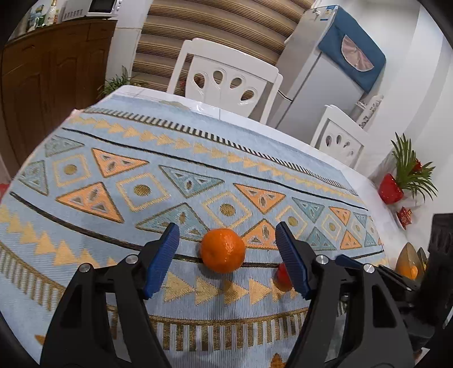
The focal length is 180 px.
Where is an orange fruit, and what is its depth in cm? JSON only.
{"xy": [222, 249], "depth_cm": 13.4}
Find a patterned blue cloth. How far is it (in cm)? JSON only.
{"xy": [99, 189], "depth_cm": 15.0}
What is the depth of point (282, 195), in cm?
26.0
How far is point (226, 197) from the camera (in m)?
0.215
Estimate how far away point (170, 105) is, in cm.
34.9
